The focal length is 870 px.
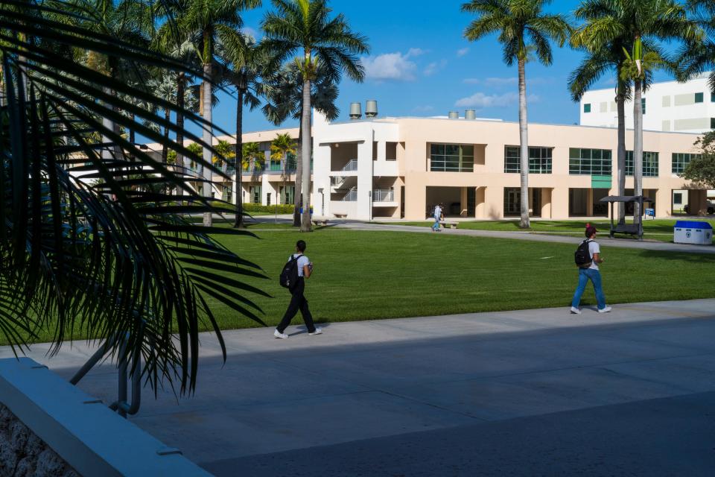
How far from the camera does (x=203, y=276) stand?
11.2ft

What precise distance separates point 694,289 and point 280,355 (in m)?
13.1

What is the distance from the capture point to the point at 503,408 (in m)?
8.59

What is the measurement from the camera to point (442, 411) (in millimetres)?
8398

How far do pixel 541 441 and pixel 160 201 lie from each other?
502 cm

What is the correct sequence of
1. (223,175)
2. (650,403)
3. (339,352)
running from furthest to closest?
(339,352), (650,403), (223,175)

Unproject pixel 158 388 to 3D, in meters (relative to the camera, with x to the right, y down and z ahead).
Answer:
(-2.08, 1.57, 9.14)

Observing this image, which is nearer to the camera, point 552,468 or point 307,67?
point 552,468

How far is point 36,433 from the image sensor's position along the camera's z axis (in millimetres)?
4863

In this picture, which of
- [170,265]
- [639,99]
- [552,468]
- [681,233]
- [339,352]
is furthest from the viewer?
[639,99]

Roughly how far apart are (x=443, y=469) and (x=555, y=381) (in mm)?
3771

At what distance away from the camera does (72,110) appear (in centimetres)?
235

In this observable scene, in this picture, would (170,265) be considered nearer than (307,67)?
Yes

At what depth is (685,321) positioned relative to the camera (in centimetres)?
1517

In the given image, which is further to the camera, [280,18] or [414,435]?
[280,18]

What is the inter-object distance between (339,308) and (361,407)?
8202mm

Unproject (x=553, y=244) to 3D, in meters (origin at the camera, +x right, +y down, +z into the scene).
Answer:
(8.61, 0.25, 38.34)

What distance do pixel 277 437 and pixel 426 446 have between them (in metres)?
1.27

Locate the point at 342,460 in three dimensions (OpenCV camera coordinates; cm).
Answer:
(-12, 171, 673)

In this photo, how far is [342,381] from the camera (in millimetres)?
9844

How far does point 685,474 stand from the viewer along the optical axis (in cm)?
645

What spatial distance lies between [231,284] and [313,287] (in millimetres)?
18064

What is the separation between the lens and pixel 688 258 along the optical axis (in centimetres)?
3030
